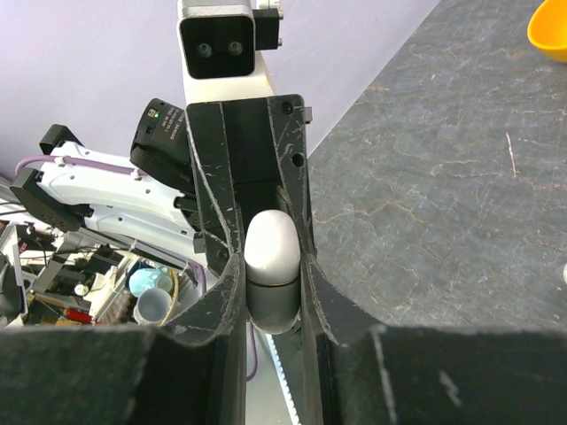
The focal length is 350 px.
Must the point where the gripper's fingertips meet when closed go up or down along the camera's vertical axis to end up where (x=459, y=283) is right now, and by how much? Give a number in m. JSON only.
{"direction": "down", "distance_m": 0.059}

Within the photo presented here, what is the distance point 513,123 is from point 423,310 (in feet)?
0.858

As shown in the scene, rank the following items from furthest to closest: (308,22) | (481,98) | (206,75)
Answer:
(308,22) → (481,98) → (206,75)

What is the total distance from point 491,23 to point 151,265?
0.931 metres

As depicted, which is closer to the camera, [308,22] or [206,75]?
[206,75]

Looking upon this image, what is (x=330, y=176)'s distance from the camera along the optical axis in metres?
0.670

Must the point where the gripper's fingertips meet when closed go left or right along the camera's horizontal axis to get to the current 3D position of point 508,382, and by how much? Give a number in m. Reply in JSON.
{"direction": "right", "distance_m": 0.022}

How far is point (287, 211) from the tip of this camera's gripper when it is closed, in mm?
43

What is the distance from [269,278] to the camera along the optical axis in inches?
5.07

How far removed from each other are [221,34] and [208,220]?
10.6 cm

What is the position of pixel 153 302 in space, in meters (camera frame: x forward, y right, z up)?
(0.863, -0.320, -0.223)

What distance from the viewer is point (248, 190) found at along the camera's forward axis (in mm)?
210

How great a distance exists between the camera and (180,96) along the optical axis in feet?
2.257

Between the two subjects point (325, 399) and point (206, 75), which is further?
point (206, 75)

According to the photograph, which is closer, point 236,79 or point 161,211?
point 236,79

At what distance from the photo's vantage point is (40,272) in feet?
2.686

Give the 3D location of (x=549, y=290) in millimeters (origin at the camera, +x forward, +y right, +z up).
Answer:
(324, 253, -73)

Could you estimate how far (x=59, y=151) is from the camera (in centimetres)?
39.5

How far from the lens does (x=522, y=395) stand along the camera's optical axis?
1.19 inches

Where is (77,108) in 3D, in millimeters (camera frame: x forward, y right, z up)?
(646, -385, 198)

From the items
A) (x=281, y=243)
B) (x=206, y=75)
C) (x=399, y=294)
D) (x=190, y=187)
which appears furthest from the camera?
(x=399, y=294)

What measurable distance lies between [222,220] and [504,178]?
1.235ft

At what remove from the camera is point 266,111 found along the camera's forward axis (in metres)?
0.202

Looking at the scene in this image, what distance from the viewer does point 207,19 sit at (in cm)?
18.6

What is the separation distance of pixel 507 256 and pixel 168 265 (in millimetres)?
755

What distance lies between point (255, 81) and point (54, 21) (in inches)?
22.01

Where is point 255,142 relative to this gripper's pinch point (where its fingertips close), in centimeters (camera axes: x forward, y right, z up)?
(5.5, -1.4, 6.2)
